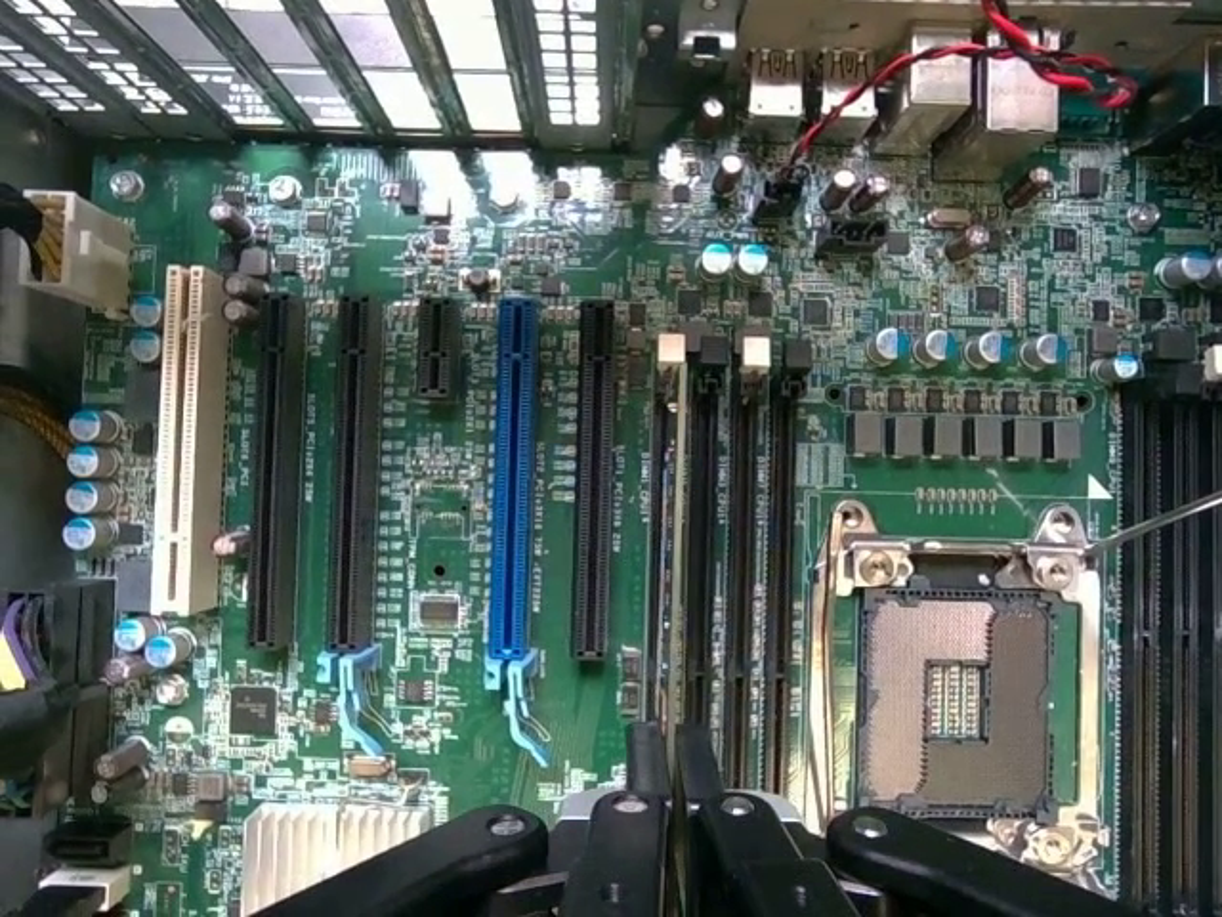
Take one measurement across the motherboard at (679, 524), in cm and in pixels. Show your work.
Actual size ≈ 27.2 cm
Endpoints: (65, 532), (1117, 519)
Apparent size = sqrt((1117 - 65)^2 + (532 - 519)^2) = 1052 px
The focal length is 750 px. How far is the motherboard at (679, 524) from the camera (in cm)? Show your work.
Depth = focal length * actual size / apparent size = 750 * 27.2 / 1052 = 19.4 cm
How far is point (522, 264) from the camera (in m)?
0.199
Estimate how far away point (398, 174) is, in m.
0.200
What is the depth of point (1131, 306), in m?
0.199
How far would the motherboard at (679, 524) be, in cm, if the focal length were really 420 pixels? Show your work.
Depth = focal length * actual size / apparent size = 420 * 27.2 / 1052 = 10.9 cm
